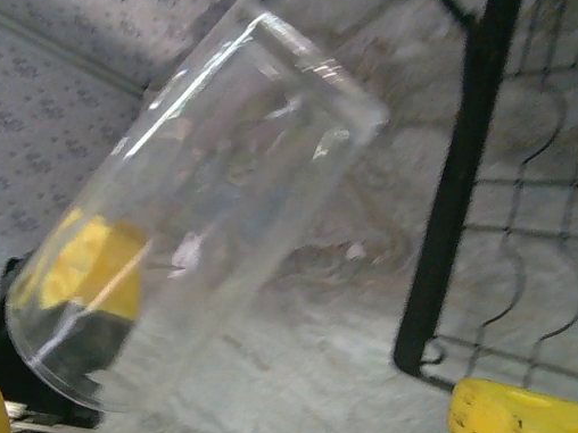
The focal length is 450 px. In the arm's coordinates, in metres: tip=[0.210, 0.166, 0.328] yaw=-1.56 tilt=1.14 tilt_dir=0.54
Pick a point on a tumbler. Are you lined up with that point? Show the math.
Tumbler: at (199, 192)
Where the gripper would land if it went straight down: right of the picture
Gap right in the picture ≈ -0.013 m
Gap up in the picture ≈ 0.059 m
Picture right, in the arm's axes = (cos(yaw), sin(yaw)) = (cos(-1.56), sin(-1.56)) = (0.011, -1.000)
Picture up, in the arm's axes = (-sin(yaw), cos(yaw)) = (1.000, 0.011)
Move = gap right · picture right + gap up · picture up = -0.013 · (0.011, -1.000) + 0.059 · (1.000, 0.011) = (0.059, 0.014) m
Goal = tip + move = (0.210, 0.166) + (0.059, 0.014) = (0.269, 0.180) m
Length of the move = √(0.059² + 0.014²) = 0.061 m
Lined up (within 0.02 m)? 0.061 ≥ 0.02, so no
